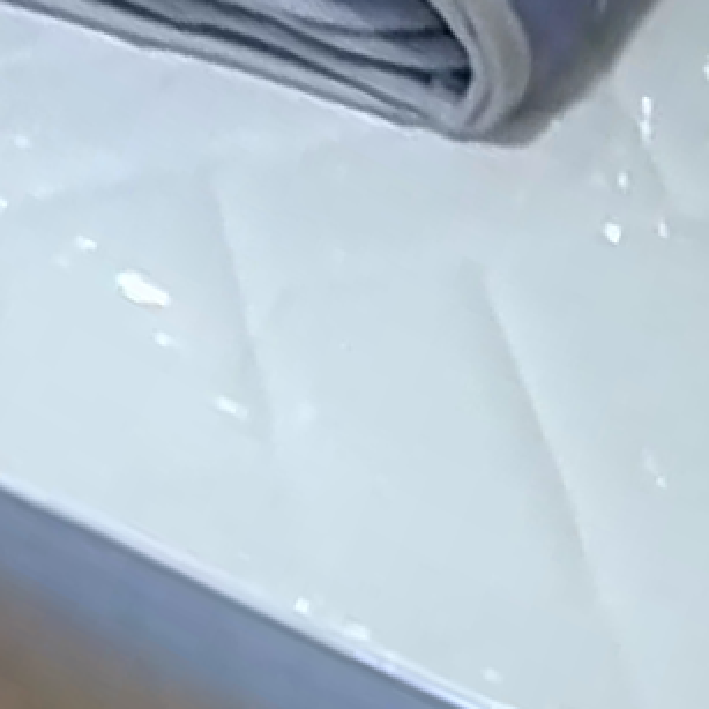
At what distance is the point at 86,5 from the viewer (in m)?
1.078

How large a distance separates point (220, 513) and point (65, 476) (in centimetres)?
7.6

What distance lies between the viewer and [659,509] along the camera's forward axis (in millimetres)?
769

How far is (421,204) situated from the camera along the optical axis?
2.966 feet

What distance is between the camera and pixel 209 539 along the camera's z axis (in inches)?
30.85

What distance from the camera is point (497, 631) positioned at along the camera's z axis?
0.733 metres

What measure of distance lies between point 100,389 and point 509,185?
0.729 ft

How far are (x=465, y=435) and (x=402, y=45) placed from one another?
23.0cm

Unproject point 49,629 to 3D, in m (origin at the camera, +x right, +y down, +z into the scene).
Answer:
(-0.145, 0.131, 0.900)

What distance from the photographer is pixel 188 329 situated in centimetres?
86.9

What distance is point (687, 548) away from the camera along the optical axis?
75.6cm

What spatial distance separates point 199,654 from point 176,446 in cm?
9.0

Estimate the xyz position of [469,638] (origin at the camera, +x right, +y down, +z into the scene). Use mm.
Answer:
(45, 111, 731)

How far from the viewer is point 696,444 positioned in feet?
2.598

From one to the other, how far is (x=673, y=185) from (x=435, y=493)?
21.5 centimetres

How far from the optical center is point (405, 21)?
0.929 m

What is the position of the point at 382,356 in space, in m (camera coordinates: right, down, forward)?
(0.013, 0.001, 0.846)

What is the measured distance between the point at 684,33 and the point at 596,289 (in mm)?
201
